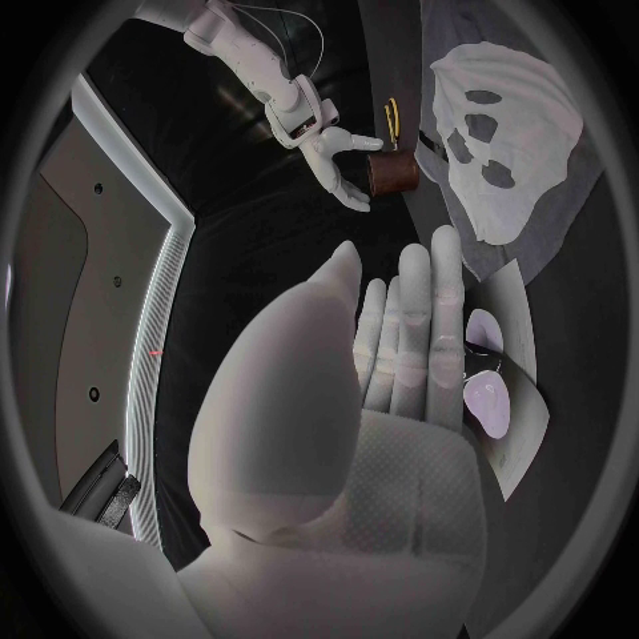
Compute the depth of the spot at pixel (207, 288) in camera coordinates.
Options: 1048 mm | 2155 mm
1048 mm
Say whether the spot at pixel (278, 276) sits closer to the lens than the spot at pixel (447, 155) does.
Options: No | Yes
No
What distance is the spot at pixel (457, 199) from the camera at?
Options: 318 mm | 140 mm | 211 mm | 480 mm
211 mm
